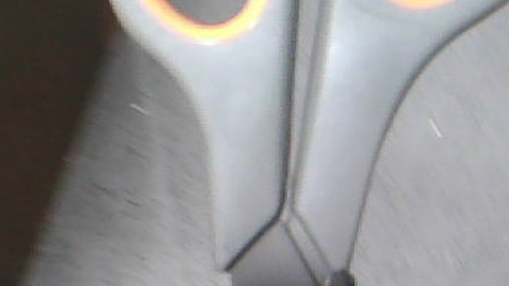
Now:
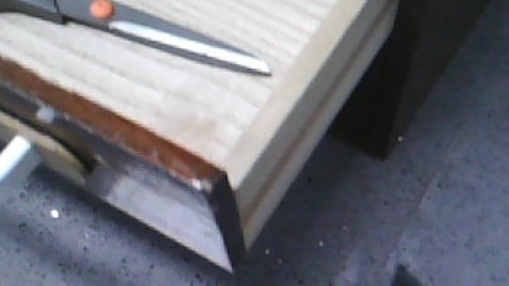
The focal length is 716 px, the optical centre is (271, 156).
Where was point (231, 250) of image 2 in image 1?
out of view
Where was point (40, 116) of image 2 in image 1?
out of view
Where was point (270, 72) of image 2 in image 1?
out of view
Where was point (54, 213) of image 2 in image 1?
out of view
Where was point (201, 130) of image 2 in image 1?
out of view
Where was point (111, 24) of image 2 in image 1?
out of view
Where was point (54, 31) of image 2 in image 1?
out of view
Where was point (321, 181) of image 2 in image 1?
out of view
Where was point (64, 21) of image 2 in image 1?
out of view
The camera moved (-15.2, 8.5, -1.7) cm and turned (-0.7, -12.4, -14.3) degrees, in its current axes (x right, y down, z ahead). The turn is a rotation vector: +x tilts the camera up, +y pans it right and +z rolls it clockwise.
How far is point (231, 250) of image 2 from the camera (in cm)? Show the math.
In image 1: out of view, so can't triangulate
Depth by eye ≈ 25.6 cm
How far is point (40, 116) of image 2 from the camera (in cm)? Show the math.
In image 1: out of view, so can't triangulate
Depth by eye ≈ 24.0 cm
